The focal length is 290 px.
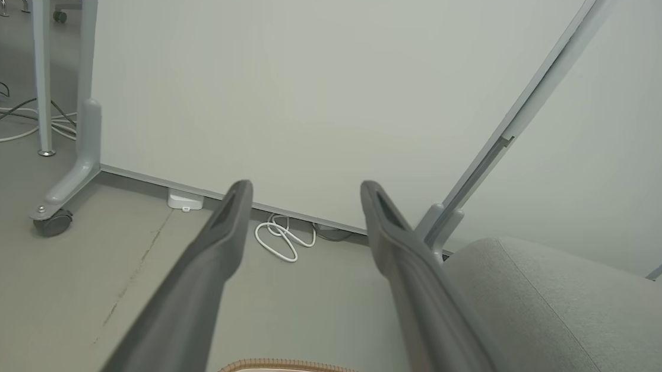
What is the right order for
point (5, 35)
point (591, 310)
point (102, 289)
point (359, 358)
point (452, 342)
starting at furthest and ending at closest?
1. point (5, 35)
2. point (359, 358)
3. point (102, 289)
4. point (591, 310)
5. point (452, 342)

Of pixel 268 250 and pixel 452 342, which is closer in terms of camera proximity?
pixel 452 342

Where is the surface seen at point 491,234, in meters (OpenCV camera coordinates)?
(0.542, 0.161, 1.009)

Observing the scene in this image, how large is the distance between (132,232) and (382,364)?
64.8 cm

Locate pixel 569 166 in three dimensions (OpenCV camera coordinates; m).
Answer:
(0.711, -0.059, 0.877)

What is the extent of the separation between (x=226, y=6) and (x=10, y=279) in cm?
64.8

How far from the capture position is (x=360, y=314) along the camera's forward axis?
0.75m

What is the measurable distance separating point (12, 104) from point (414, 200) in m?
1.34

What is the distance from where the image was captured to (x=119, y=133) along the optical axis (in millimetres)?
653

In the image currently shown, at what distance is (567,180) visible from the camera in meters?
0.91

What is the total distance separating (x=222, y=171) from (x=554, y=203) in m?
1.03

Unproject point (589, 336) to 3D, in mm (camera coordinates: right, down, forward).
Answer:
(382, 223, 439)

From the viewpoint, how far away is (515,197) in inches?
36.43

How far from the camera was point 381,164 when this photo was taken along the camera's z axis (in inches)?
31.37

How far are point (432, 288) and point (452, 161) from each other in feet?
2.71

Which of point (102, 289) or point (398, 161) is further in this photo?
point (398, 161)

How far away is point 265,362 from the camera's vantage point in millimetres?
409

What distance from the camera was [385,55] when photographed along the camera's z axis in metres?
0.64

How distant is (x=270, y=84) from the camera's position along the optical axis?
0.64 meters

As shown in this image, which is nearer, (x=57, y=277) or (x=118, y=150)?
(x=57, y=277)

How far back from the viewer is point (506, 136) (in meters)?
0.80

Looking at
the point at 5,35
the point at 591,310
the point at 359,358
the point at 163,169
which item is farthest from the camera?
the point at 5,35

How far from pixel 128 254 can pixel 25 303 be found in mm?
184
